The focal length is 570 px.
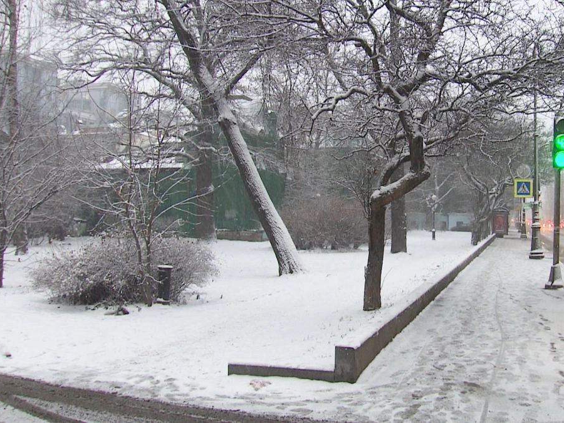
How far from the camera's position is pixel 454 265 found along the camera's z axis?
17555mm

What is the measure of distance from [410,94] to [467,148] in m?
3.16

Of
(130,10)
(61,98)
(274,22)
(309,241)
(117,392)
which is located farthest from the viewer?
(309,241)

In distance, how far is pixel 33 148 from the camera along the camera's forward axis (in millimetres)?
18139

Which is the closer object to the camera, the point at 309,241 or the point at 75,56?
the point at 75,56

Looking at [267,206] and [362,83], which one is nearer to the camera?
[362,83]

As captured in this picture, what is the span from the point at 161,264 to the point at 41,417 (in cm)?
634

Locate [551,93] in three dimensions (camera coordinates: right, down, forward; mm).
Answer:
(4390, -1930, 8942)

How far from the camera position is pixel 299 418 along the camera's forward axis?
5.19m

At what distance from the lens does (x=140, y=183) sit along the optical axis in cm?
1152

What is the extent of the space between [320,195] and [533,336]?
78.7 ft

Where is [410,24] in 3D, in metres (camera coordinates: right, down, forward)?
(2.16, -3.16, 9.41)

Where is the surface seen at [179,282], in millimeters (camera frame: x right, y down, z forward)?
(-2158, 1511, 12129)

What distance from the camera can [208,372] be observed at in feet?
22.3

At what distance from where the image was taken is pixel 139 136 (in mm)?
13084

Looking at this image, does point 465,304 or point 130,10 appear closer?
point 465,304

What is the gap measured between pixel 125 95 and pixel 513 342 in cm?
846

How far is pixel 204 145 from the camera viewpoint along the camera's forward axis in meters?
27.1

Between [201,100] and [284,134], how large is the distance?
4.64 meters

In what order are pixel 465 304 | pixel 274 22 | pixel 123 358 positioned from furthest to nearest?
pixel 465 304
pixel 274 22
pixel 123 358

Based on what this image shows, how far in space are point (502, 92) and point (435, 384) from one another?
5541 millimetres

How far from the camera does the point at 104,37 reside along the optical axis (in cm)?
1801

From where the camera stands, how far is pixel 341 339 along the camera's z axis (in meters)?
6.68
